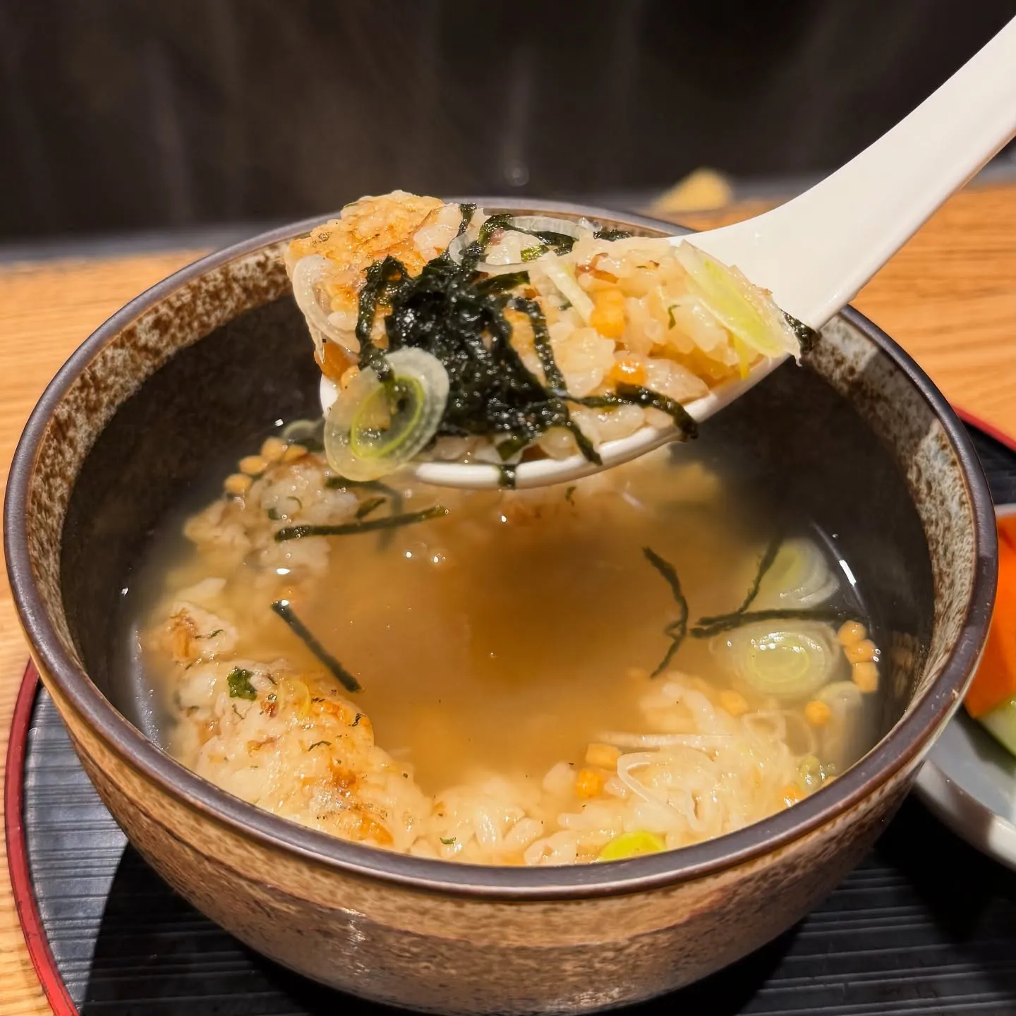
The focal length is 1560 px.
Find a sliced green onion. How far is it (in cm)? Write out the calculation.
Pixel: (386, 415)
Endpoints: (334, 470), (440, 360)
Size in pixels = √((440 - 334)² + (470 - 360)²) = 153 px
Actual size ≈ 1.8 cm
Distance = focal length × actual size / size in pixels = 1560 × 1.8 / 153 = 18.4 cm
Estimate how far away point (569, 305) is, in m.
0.18
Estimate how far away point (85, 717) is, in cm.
15.2
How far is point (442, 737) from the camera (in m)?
0.20
